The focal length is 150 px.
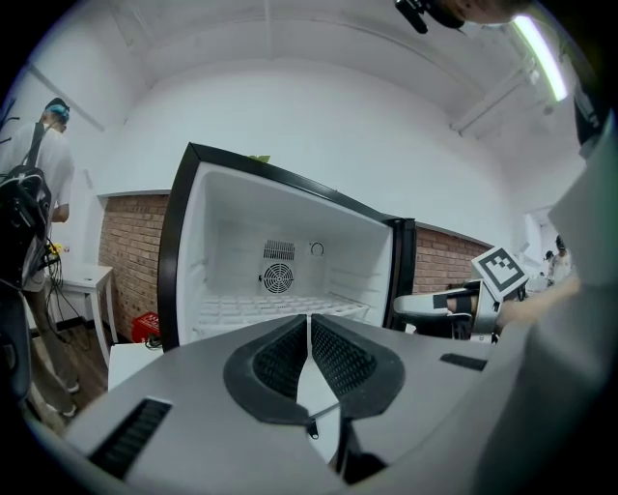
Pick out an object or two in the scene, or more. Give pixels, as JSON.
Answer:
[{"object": "person", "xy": [60, 164]}]

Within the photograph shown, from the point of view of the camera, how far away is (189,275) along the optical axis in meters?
0.135

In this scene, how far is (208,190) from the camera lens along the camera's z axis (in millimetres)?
151

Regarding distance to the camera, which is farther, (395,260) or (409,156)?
(409,156)

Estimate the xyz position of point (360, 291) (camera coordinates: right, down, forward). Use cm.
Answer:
(13.3, 11.8, 35.3)

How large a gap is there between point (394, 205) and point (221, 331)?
3.231ft

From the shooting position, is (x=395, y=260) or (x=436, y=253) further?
(x=436, y=253)

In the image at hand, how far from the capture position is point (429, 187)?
855 mm

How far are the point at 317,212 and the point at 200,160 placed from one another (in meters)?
0.183

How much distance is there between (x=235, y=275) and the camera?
1.065 feet

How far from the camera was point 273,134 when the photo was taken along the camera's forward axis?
765 millimetres

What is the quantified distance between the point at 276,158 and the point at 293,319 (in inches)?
34.83

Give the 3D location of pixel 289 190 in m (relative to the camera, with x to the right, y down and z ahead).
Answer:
(-0.025, -0.071, 0.180)

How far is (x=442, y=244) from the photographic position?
98.4cm

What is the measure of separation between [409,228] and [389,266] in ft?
0.318

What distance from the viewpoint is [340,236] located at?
406mm

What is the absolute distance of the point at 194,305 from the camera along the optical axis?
0.506 ft
